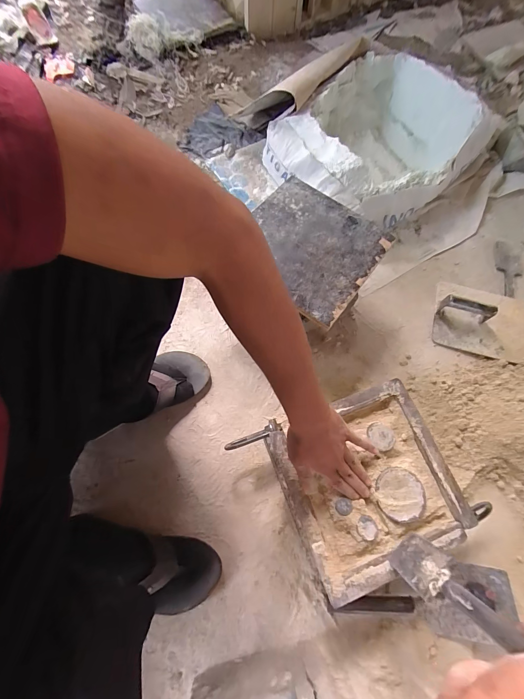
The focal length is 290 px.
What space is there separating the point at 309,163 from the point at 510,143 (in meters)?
0.624

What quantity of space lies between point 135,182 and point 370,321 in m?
0.600

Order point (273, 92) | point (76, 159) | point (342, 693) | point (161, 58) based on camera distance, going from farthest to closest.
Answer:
point (161, 58)
point (273, 92)
point (342, 693)
point (76, 159)

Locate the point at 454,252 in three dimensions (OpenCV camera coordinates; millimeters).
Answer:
(486, -245, 743)

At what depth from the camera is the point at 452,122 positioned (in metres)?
0.775

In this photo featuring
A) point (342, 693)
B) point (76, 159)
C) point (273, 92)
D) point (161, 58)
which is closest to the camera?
point (76, 159)

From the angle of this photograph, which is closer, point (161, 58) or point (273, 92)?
point (273, 92)

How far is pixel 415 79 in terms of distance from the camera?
839 mm

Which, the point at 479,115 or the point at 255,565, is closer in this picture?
the point at 255,565

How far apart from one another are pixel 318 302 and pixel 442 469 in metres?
0.323

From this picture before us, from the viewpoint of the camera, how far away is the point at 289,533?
20.61 inches

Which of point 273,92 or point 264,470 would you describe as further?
point 273,92

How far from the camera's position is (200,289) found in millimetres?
694

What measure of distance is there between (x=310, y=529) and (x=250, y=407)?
243 mm

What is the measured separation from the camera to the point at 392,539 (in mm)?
433

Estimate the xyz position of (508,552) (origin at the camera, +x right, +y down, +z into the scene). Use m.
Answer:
(0.437, 0.359, 0.523)

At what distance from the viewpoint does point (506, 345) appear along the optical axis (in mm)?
645

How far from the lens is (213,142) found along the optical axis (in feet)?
2.688

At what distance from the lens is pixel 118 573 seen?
1.278 feet

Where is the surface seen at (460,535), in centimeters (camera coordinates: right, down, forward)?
(28.5, 26.7, 42.5)

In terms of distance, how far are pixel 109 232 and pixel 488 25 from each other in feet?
5.632

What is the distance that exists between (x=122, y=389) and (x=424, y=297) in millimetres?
661

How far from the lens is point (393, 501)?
437 mm
